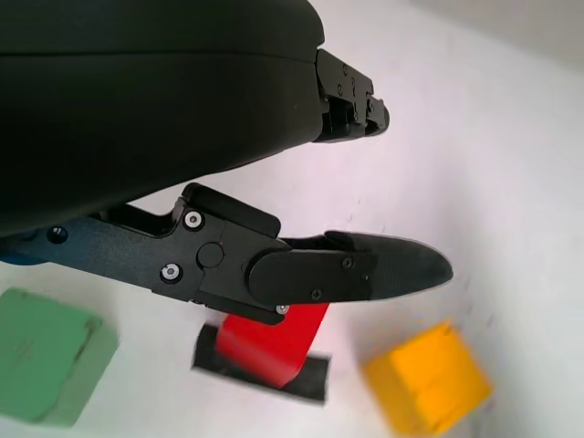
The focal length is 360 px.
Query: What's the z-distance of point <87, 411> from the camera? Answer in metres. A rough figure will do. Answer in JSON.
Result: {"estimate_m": 0.20}
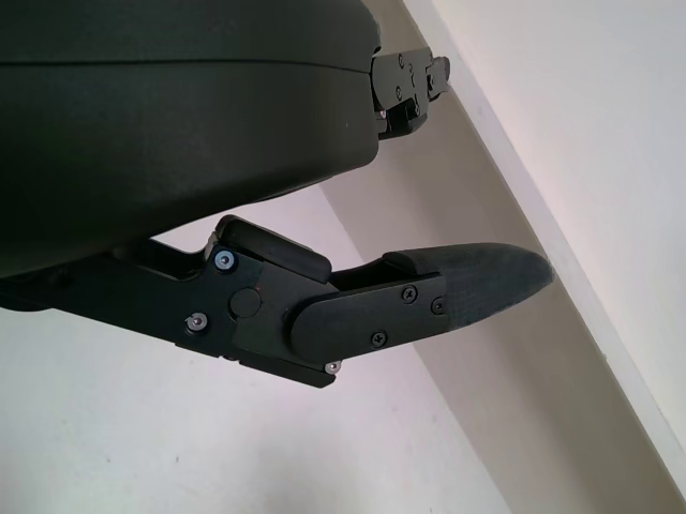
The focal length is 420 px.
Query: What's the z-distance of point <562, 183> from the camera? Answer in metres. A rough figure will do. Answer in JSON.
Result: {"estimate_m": 0.50}
